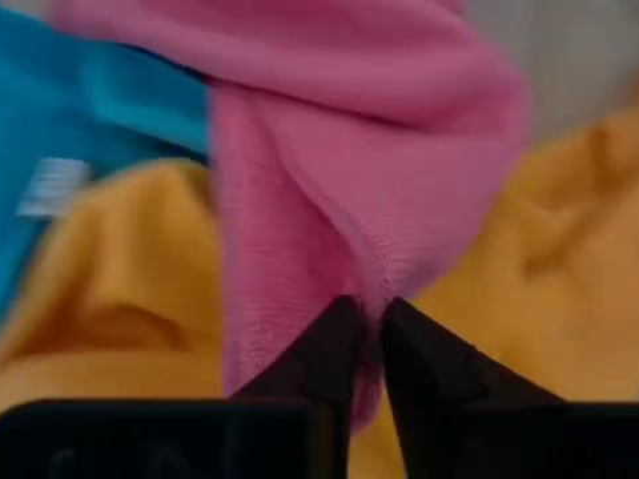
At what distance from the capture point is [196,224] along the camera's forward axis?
0.452ft

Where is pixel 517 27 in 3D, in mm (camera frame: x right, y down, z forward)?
(108, -116, 232)

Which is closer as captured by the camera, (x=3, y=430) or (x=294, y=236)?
(x=3, y=430)

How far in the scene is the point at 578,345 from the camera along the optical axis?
0.549 feet

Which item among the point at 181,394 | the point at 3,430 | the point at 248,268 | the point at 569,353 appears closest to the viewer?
the point at 3,430

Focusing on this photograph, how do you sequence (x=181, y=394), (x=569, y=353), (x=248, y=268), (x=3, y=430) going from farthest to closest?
(x=569, y=353)
(x=181, y=394)
(x=248, y=268)
(x=3, y=430)

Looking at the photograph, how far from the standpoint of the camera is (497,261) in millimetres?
168

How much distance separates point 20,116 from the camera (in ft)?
0.498

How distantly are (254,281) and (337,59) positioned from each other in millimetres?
83

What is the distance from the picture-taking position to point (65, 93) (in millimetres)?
155

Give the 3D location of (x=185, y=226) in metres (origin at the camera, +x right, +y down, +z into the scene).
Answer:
(-0.043, -0.004, 0.139)

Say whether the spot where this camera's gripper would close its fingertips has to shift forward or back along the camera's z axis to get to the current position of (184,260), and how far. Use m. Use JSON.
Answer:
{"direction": "forward", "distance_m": 0.030}

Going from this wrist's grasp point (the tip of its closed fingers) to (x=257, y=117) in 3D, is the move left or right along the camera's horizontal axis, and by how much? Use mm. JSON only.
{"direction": "left", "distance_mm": 33}

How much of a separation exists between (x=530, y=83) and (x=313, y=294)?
19.2 centimetres

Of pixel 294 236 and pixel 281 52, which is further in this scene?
pixel 281 52

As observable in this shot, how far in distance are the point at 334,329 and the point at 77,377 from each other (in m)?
0.093

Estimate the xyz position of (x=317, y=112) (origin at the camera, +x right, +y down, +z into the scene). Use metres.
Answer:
(-0.001, -0.042, 0.143)

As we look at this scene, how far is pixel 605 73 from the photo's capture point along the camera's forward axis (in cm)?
23.8

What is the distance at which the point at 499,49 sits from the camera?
0.227 meters

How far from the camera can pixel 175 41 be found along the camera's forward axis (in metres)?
0.144

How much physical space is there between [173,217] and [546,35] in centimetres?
22.4

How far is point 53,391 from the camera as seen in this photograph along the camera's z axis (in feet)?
0.419

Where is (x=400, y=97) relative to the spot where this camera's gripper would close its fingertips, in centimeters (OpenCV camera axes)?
(1.4, -6.8, 3.6)

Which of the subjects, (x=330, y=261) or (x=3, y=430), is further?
(x=330, y=261)

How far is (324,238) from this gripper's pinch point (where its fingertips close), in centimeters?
2.5

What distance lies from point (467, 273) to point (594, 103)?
14.9 cm

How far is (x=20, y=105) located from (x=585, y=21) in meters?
0.280
